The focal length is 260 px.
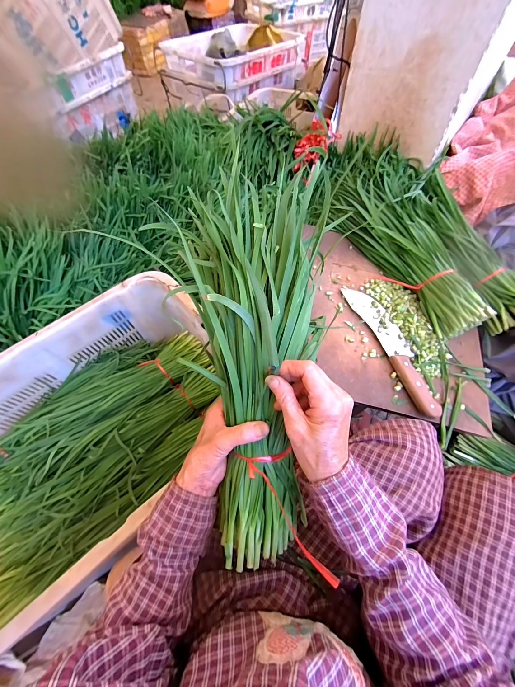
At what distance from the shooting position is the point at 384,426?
415mm

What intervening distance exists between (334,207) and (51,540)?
932 millimetres

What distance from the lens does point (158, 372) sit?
0.68 metres

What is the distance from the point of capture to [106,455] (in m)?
0.55

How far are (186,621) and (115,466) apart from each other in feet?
1.11

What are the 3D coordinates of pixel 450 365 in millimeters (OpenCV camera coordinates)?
(370, 42, 494)

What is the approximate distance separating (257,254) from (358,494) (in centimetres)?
27.5

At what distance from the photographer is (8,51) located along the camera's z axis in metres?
0.96

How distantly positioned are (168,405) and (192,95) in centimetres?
158.7

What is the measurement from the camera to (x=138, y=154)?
2.635ft

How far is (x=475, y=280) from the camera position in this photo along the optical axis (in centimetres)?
52.4

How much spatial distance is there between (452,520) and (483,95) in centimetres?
129.2

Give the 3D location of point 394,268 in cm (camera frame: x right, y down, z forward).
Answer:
(29.5, -16.1, 55.6)

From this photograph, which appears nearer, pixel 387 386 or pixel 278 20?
pixel 387 386

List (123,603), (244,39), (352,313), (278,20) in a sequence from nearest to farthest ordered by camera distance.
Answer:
(123,603), (352,313), (244,39), (278,20)

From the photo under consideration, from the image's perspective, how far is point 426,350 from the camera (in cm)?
49.0

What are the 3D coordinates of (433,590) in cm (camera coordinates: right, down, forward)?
(16.6, 23.2, 24.3)

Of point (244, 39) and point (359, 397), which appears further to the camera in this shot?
point (244, 39)

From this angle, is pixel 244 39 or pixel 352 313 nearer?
pixel 352 313

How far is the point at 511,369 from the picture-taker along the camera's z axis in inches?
18.86

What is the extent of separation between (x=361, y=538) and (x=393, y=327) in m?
0.40

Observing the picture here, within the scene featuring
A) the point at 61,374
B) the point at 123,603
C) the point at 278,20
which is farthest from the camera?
the point at 278,20

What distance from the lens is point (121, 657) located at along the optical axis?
209mm
